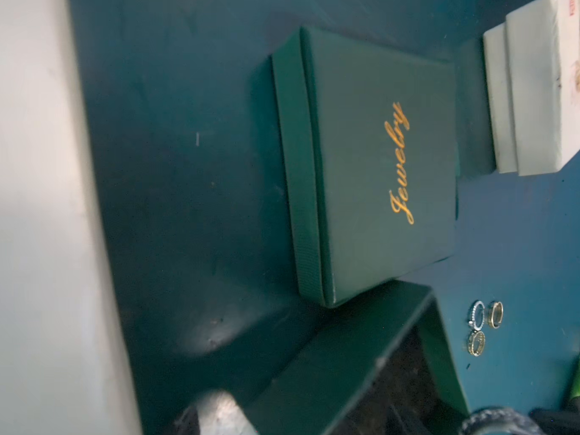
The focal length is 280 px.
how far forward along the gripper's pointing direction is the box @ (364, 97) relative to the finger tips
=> 4.1 centimeters
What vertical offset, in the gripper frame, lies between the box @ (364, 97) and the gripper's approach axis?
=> 8.5 centimeters up
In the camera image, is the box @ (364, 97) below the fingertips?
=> no
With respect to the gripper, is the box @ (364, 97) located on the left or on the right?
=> right
